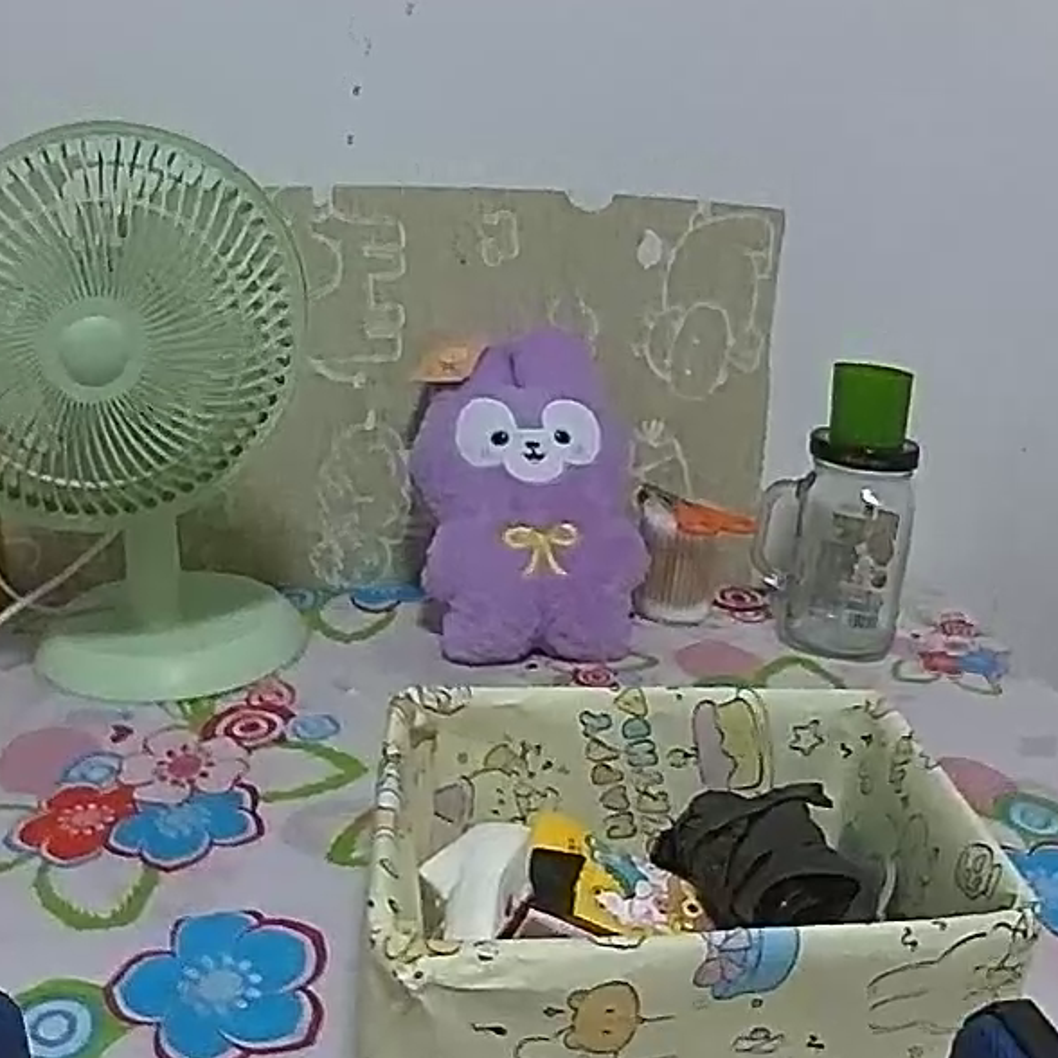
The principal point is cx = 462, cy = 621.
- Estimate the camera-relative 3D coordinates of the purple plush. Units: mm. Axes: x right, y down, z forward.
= 27, -135, 666
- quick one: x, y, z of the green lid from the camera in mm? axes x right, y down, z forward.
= 234, -171, 633
